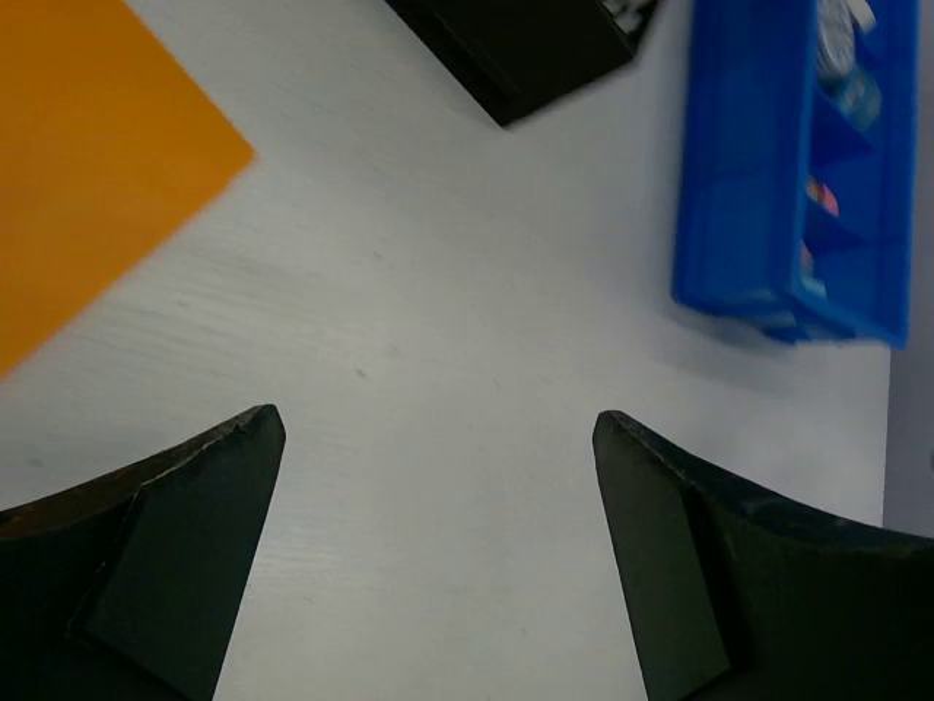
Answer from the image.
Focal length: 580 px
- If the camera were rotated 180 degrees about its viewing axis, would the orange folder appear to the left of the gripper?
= no
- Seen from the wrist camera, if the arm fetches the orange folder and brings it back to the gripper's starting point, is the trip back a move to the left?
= no
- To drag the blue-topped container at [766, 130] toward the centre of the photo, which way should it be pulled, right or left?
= left
